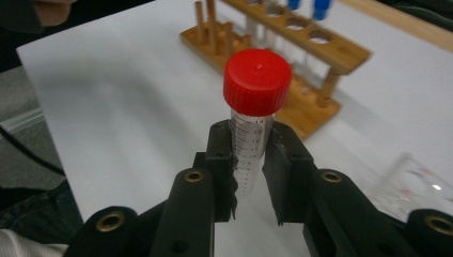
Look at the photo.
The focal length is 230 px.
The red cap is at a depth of 5.7 centimeters.
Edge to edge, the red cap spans 1.6 centimeters.
